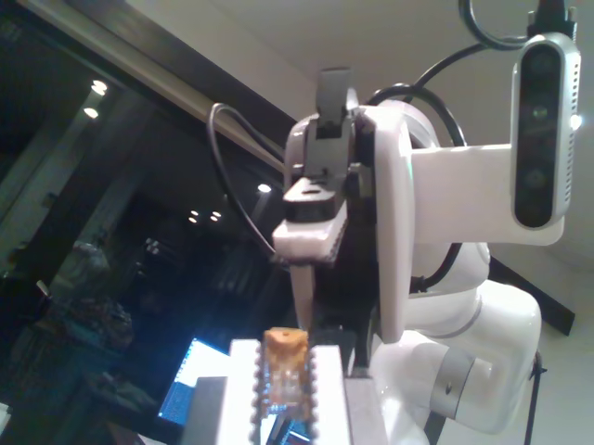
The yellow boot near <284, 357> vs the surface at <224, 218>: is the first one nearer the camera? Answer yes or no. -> Yes.
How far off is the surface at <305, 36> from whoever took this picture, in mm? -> 2069 millimeters.
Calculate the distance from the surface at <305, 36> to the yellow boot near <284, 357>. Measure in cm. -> 207.4 centimeters.
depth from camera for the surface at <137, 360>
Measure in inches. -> 111.7 inches.
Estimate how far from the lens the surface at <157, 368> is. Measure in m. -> 2.876 meters.
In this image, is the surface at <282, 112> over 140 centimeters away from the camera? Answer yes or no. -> Yes.
